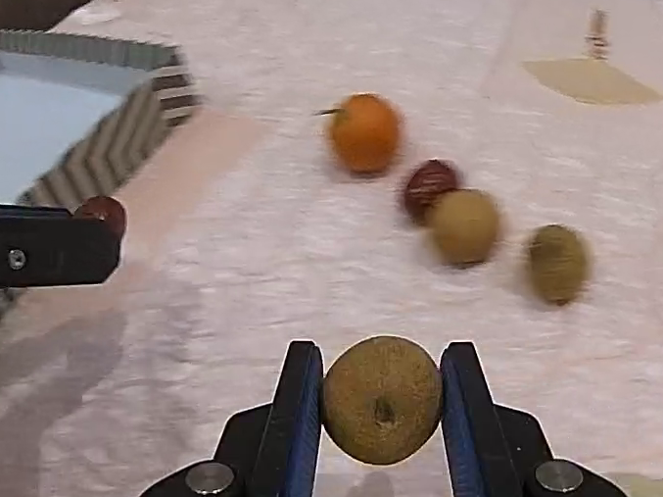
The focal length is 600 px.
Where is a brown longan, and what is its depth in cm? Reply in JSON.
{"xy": [382, 400], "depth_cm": 10.9}
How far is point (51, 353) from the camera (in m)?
0.21
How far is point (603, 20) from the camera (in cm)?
34.0
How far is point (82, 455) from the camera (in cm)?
17.8
